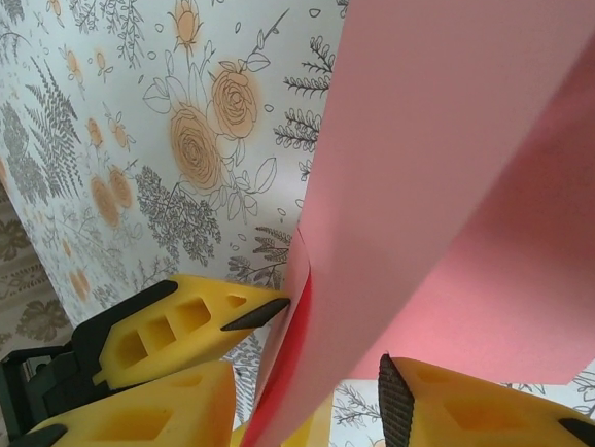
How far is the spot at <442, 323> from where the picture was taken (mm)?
The depth is 117mm.

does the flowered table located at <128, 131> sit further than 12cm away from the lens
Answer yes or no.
Yes

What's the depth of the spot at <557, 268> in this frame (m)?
Around 0.096m.

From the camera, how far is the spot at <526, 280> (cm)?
About 9.9cm.

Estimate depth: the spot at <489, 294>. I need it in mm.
I'd estimate 106mm.

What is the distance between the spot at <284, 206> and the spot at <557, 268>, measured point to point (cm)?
Roughly 9.5cm.

